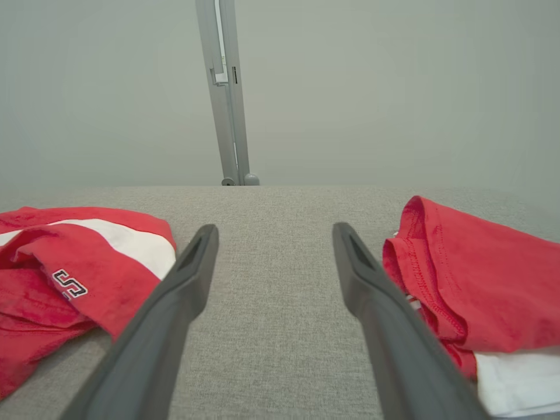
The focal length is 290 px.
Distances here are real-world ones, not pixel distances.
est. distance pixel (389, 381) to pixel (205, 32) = 661 millimetres
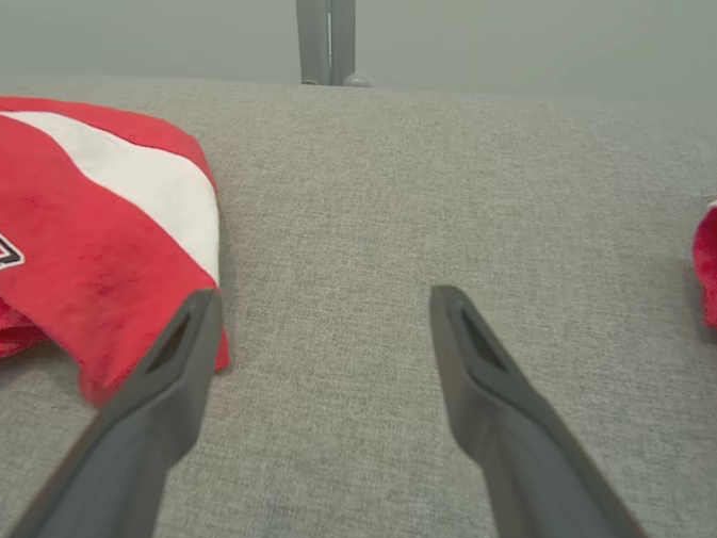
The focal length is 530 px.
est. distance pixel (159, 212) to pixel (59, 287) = 42 millimetres
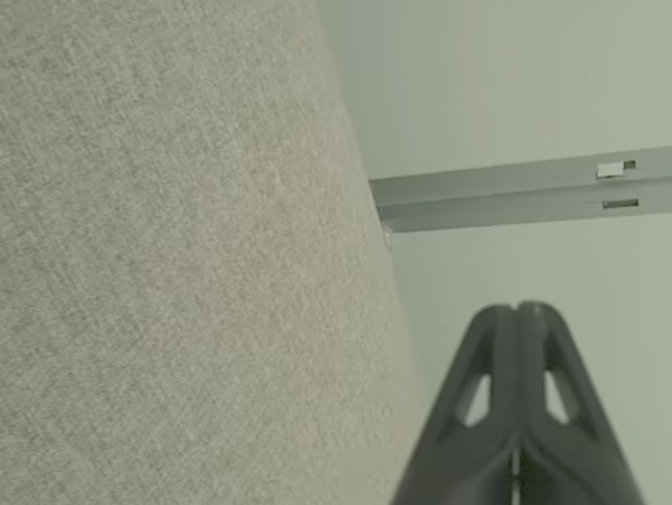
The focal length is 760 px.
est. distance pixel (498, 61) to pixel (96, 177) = 487 millimetres
